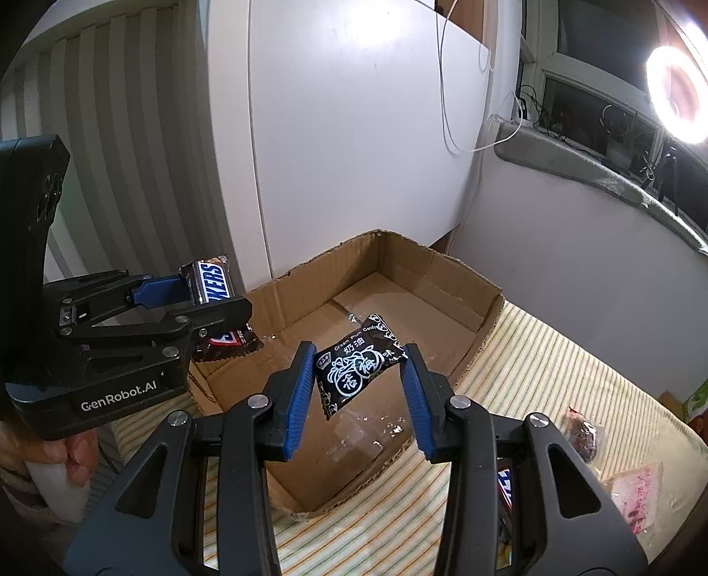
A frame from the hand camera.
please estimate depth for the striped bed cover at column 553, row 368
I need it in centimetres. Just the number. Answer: 22.9
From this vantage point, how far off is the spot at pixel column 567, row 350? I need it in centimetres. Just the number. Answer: 24.6
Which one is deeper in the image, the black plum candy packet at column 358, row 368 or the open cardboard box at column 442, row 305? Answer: open cardboard box
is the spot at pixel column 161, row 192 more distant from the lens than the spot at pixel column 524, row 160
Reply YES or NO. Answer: NO.
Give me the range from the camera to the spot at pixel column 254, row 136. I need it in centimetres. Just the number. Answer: 20.3
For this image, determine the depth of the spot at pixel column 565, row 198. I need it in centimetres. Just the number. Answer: 49.0
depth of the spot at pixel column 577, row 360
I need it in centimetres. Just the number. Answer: 23.3
